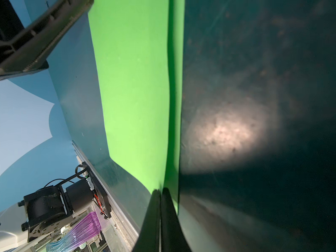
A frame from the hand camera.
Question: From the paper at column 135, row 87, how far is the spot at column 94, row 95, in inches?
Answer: 3.7

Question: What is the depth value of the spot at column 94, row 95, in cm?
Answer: 15.6

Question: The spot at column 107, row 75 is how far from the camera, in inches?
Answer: 4.4

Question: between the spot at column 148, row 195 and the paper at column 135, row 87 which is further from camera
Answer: spot at column 148, row 195

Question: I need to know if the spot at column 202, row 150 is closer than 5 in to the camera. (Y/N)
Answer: Y.

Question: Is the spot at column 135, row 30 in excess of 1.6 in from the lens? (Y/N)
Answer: Y.

